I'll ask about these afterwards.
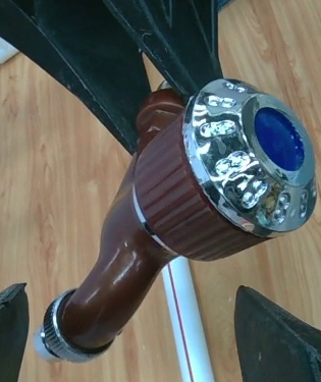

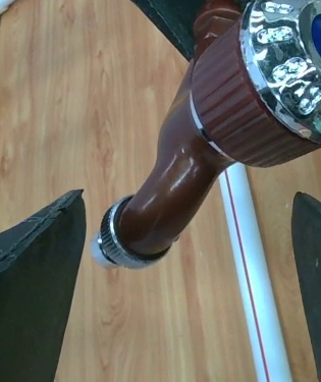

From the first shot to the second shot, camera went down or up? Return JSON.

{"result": "down"}

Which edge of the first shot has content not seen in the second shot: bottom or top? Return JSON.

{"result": "top"}

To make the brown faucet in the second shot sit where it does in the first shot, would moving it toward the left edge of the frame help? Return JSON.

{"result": "yes"}

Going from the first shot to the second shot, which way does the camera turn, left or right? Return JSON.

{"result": "left"}

